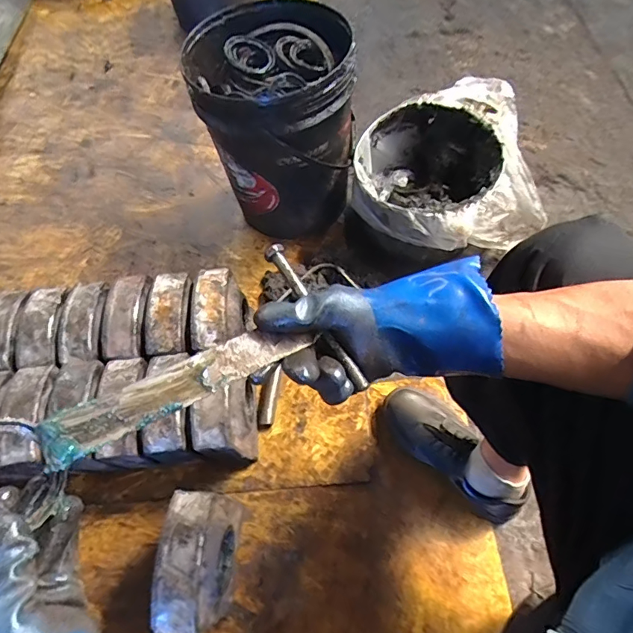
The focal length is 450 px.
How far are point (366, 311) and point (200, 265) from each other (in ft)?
2.615

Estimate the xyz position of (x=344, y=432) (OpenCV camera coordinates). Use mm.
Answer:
(55, 227, 887)

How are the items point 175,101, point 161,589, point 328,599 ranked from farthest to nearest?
point 175,101 → point 328,599 → point 161,589

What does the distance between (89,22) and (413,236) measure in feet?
5.155

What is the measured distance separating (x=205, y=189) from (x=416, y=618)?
3.536 feet

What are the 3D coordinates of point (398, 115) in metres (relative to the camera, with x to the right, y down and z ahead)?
(0.205, -0.504, 1.136)

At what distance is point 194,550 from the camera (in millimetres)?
630

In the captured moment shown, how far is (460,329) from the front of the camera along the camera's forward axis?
14.80 inches

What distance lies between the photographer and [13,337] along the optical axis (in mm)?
805

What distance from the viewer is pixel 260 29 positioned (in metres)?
0.920

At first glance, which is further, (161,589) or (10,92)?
(10,92)

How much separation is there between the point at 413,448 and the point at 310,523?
22.8cm

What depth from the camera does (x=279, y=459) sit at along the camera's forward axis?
866 mm

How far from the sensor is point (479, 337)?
376mm

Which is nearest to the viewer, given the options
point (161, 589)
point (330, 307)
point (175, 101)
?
point (330, 307)

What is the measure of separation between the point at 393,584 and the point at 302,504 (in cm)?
19.8

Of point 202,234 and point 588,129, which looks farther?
point 588,129

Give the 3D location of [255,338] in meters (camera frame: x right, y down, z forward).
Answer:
(-0.053, 0.019, 0.395)

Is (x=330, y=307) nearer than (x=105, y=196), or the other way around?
(x=330, y=307)

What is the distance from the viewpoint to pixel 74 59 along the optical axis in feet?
5.073

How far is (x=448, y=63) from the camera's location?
2083 millimetres

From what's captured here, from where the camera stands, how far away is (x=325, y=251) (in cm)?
103.1

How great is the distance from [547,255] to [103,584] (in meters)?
0.876
